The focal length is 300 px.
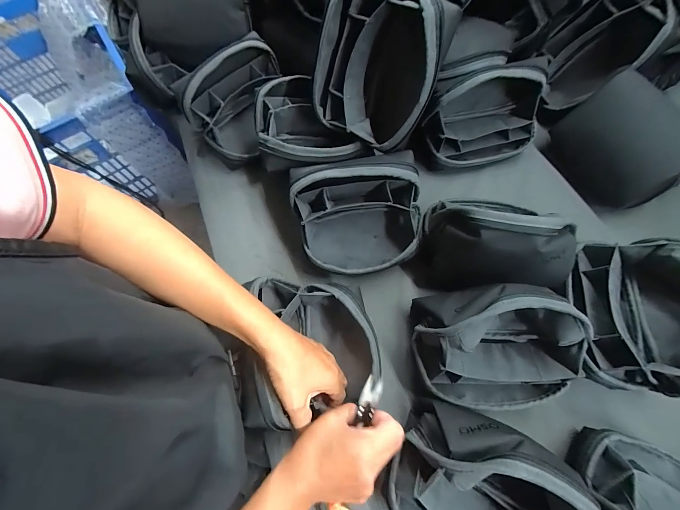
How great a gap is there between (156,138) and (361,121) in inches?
47.98

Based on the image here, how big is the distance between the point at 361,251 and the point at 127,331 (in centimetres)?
29.8

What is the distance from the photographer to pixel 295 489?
0.863 feet

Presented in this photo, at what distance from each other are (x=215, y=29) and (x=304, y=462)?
0.621 m

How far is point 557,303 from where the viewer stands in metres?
0.271

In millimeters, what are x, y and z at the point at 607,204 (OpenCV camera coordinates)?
(396, -75, 448)

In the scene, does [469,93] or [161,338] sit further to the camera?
[469,93]

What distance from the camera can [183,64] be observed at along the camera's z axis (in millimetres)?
524

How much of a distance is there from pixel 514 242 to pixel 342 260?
0.208 meters

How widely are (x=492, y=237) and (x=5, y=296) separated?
0.352 meters

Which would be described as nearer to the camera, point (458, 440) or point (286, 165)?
point (458, 440)

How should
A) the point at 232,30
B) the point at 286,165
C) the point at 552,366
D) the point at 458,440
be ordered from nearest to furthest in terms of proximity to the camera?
the point at 458,440 < the point at 552,366 < the point at 286,165 < the point at 232,30

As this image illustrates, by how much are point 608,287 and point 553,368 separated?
0.387 feet

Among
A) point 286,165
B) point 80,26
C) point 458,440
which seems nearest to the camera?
point 458,440

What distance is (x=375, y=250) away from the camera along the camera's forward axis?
43.5 centimetres

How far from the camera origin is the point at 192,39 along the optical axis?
1.638 feet

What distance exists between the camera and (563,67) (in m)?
0.497

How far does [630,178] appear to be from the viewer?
41.4cm

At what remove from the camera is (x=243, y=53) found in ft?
1.514

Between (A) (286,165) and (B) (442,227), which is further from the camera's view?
(A) (286,165)

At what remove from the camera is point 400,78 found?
37.0cm

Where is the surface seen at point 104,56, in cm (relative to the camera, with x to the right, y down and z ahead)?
(-149.4, -125.9, 191.8)

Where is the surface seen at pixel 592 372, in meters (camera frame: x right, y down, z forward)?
(0.264, 0.123, 0.317)
